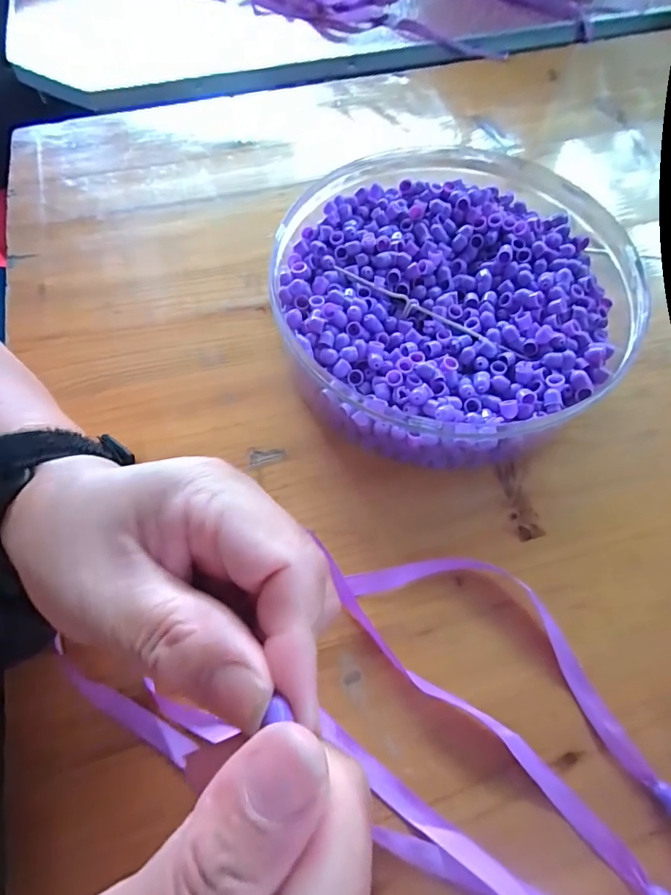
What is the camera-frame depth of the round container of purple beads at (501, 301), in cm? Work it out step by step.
Edge pixels: (269, 301), (650, 301)
Actual span across the line of sight ≈ 23.2 cm
Apparent span = 650 - 269 = 381 px
Focal length ≈ 460 px
Depth = focal length × actual span / apparent span = 460 × 23.2 / 381 = 28.0 cm
